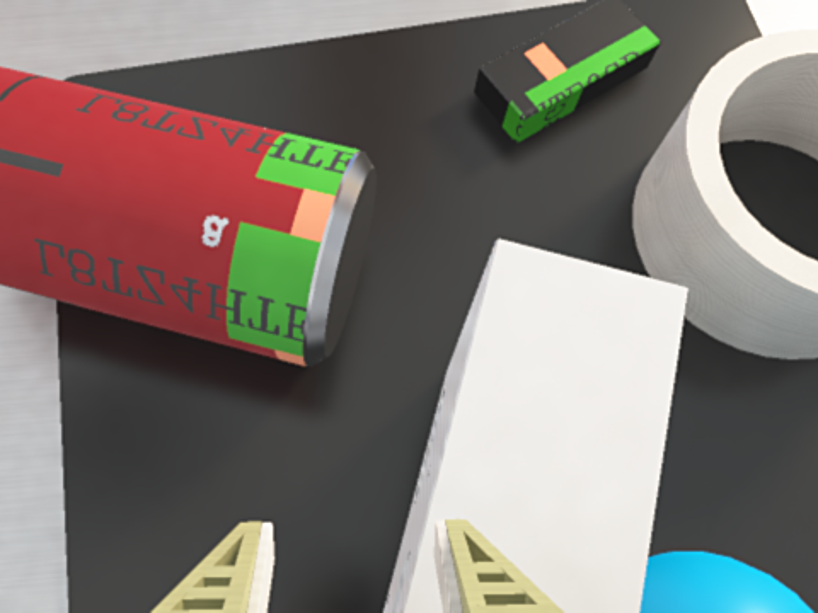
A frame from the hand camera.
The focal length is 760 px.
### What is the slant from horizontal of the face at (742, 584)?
approximately 49°

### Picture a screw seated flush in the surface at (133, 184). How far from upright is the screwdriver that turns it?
approximately 13°

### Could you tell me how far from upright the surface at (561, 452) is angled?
approximately 90°

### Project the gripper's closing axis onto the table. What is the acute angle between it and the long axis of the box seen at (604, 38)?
approximately 32°

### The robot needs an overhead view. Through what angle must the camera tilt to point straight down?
approximately 22°

